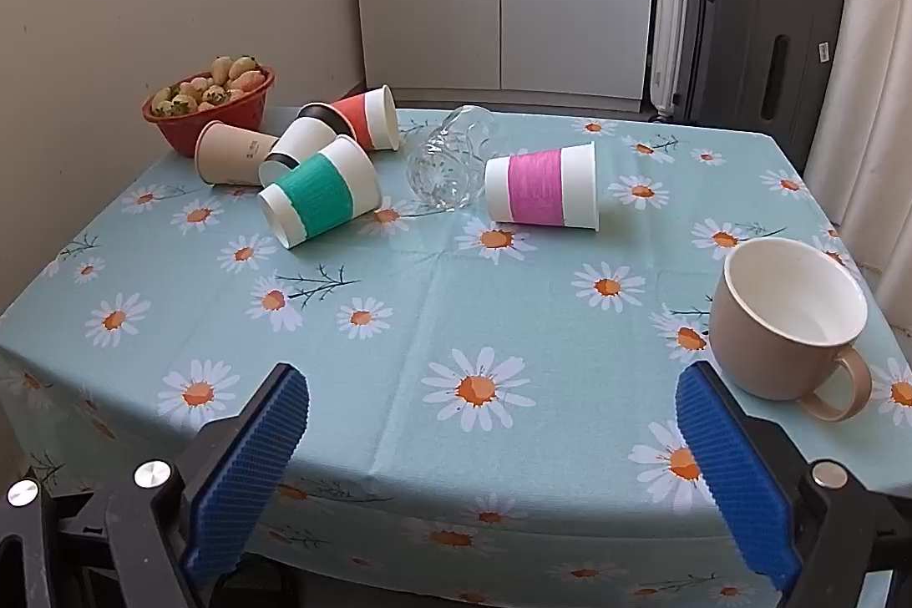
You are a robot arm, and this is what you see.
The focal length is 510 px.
[request] Drawing a vertical line through the green-banded paper cup, how many of the beige mug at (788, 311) and the green-banded paper cup lie strictly to its left in the picture: none or one?
[reply] None
[request] Scanning the photo from top to bottom, do you reach the green-banded paper cup before the beige mug?
[reply] Yes
[request] If this photo were rotated 180 degrees, which side of the green-banded paper cup would the beige mug be on: left or right?
[reply] Left
